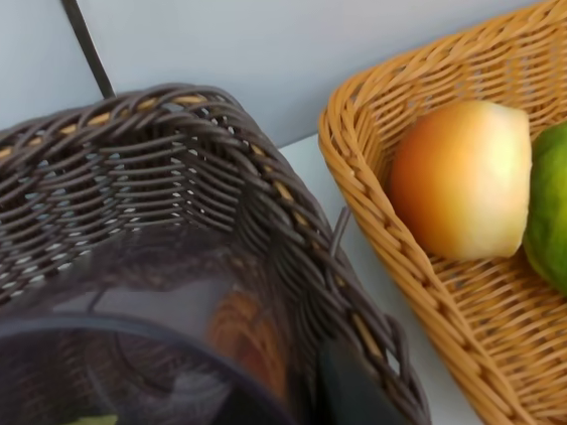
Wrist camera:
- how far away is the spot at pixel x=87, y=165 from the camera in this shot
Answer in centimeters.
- The spot at pixel x=87, y=165 sits about 24 cm away.
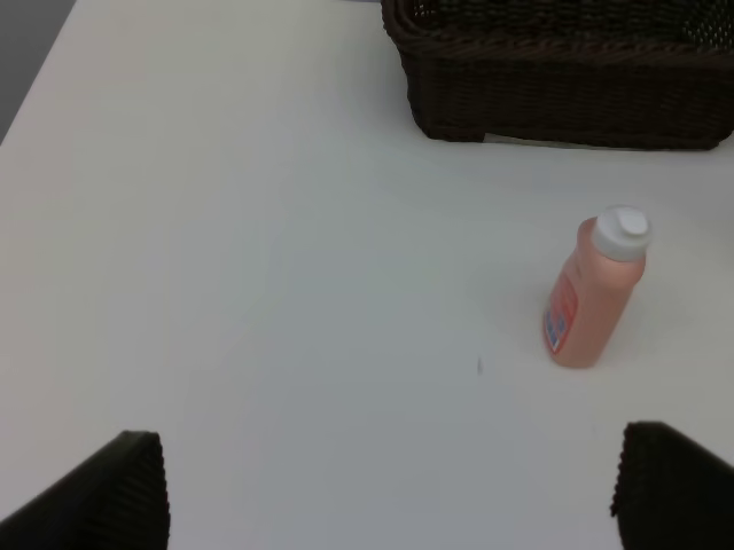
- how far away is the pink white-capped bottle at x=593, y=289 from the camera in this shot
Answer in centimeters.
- The pink white-capped bottle at x=593, y=289 sits about 35 cm away.
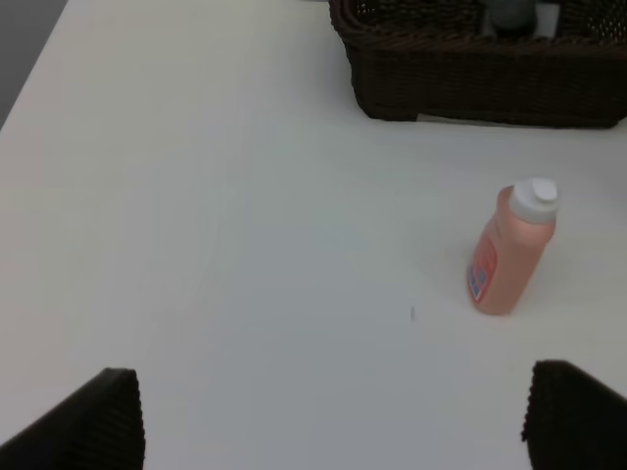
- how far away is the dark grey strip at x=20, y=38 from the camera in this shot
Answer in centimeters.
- The dark grey strip at x=20, y=38 sits about 69 cm away.
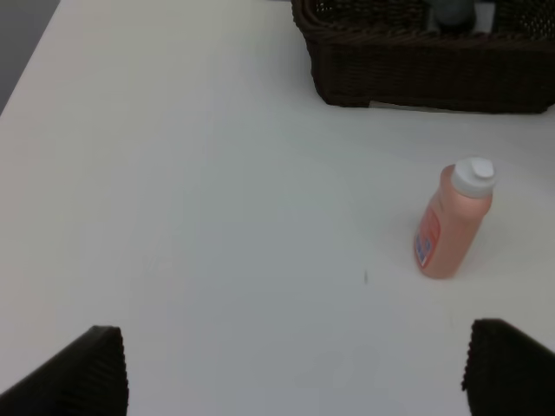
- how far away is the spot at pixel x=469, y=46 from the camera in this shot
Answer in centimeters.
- The spot at pixel x=469, y=46 sits about 44 cm away.
